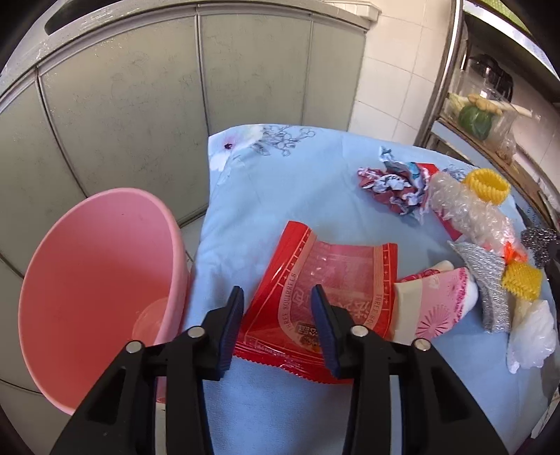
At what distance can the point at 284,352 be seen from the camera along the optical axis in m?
0.103

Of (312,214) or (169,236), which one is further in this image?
(312,214)

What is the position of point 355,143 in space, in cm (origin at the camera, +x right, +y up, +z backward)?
(9.9, 12.2, -25.0)

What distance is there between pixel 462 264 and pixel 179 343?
0.799 ft

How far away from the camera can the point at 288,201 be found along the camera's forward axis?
0.190 metres

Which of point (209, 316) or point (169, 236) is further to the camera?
point (169, 236)

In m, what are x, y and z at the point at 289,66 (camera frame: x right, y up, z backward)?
(0.034, 0.564, -0.548)

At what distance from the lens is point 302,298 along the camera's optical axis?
0.379 feet

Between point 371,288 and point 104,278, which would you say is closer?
point 371,288

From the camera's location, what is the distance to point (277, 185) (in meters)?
0.201

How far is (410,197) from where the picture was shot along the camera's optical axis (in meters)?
0.164

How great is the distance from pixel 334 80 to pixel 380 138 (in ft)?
1.262

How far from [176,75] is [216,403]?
599mm

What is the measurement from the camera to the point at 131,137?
1.310 ft

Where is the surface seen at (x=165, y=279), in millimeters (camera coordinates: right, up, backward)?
(-163, -60, -273)

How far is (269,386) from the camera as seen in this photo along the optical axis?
0.103m

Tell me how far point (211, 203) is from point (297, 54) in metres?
0.684

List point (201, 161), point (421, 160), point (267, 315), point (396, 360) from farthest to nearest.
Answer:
1. point (201, 161)
2. point (421, 160)
3. point (267, 315)
4. point (396, 360)

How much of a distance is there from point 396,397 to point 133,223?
286 millimetres

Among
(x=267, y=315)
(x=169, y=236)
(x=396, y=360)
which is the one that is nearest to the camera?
(x=396, y=360)

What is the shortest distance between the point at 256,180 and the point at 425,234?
177 millimetres

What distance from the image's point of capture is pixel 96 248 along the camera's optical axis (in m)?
0.201

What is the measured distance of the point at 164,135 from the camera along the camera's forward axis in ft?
1.530
